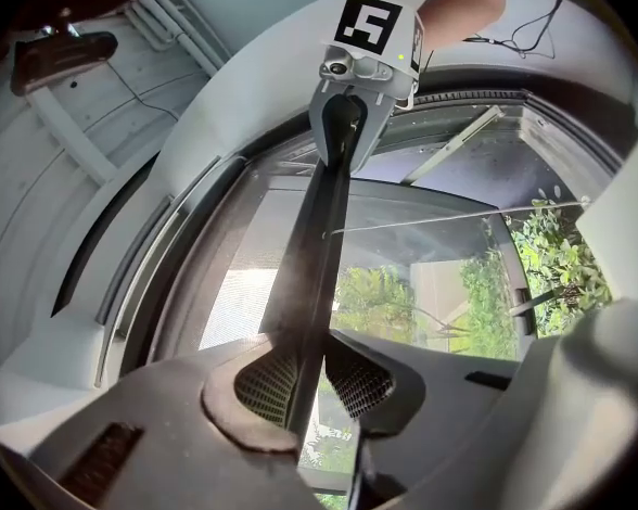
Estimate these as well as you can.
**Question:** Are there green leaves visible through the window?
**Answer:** Yes, green leaves can be seen outside.

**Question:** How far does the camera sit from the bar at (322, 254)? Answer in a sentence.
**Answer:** The camera is 5.0 inches from the bar at (322, 254).

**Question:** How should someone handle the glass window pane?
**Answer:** Gently, without pressing hard.

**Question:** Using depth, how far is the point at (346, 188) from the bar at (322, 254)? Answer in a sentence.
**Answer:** It's about 3.4 inches.

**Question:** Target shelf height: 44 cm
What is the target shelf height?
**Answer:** 44 cm

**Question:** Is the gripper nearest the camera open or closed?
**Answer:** The gripper looks partly open, with the dark window frame edge between its fingers.

